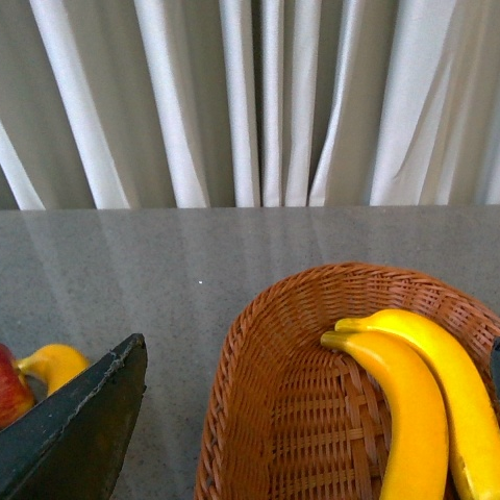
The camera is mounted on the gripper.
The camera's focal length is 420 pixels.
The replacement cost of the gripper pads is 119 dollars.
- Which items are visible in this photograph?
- A wicker basket, bananas, a red fruit, a yellow fruit, a grey surface, pale curtains and dark gripper fingers are visible.
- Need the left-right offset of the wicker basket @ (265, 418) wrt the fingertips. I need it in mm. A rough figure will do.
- left 24 mm
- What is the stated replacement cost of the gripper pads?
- The stated replacement cost is 119 dollars.
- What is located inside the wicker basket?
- Two yellow bananas.
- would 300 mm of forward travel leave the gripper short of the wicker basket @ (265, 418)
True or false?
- false
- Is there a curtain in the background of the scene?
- Yes, there is.
